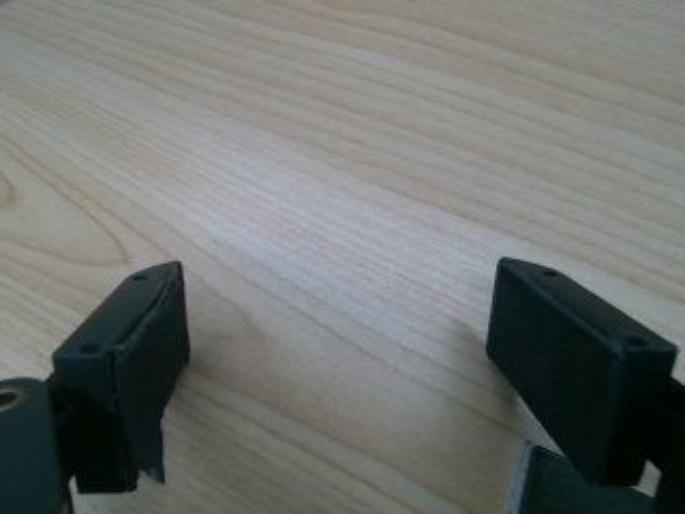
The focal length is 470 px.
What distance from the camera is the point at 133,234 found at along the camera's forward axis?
0.117m

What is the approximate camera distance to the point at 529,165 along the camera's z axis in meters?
0.140

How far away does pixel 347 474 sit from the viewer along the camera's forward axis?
9.4 cm

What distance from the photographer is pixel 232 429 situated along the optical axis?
9.6 centimetres

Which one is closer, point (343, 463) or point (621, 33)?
point (343, 463)

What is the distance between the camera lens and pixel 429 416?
0.101 m

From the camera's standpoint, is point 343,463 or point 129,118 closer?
point 343,463

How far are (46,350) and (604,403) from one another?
10.8 centimetres

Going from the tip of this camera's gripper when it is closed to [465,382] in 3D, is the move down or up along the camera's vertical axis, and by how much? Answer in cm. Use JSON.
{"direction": "down", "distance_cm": 2.1}

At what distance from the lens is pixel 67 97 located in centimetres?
14.1

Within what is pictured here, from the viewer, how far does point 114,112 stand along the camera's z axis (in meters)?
0.139

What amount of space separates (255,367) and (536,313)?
0.059 metres

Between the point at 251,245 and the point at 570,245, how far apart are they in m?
0.083

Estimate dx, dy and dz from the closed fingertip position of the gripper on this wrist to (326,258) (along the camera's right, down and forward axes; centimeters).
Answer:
(-0.3, -0.6, 0.6)

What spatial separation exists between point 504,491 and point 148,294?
0.074m

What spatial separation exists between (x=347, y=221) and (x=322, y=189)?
13 mm

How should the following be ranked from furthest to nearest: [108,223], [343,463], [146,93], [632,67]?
1. [632,67]
2. [146,93]
3. [108,223]
4. [343,463]

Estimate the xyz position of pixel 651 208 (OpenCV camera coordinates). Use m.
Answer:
(0.084, -0.013, 0.135)

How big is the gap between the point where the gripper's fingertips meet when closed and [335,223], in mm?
19

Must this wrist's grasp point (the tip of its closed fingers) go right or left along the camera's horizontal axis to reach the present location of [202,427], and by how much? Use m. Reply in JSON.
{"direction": "left", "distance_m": 0.028}

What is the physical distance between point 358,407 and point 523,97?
11.3cm

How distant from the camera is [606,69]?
0.164m

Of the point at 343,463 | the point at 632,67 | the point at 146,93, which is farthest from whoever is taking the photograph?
the point at 632,67

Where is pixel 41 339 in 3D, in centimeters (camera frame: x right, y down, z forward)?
(-7.0, 1.9, 10.1)

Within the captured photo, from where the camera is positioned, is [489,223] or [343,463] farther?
[489,223]

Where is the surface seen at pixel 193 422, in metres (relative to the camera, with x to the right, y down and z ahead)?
(-0.032, 0.035, 0.096)

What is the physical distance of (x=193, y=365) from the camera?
0.335ft
